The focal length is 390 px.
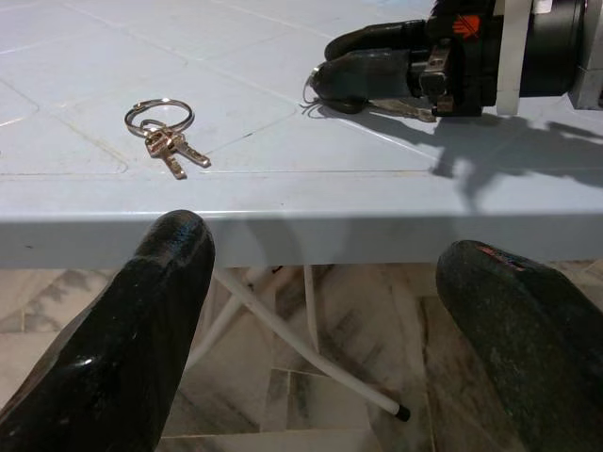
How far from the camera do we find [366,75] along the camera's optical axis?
218 mm

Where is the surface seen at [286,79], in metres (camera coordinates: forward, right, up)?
(0.282, -0.013, 0.112)

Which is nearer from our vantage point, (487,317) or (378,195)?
(487,317)

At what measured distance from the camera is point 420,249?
0.197 metres

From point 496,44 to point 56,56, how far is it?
318 millimetres

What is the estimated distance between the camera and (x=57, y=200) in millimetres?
191

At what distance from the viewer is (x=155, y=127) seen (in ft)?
0.767

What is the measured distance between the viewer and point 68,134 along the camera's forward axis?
22.9 cm

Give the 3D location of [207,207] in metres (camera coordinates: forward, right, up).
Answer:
(0.188, -0.048, 0.011)

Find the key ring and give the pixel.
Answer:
[161, 127]

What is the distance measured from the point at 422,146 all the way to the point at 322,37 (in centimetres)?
18.1

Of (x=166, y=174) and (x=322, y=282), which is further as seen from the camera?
(x=322, y=282)

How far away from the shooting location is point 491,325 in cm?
7.8

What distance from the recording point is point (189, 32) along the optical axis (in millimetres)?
341

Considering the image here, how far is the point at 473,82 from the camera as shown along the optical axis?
0.194 m

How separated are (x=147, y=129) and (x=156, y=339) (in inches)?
7.81

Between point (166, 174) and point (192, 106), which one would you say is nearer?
point (166, 174)

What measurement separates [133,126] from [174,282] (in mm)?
192
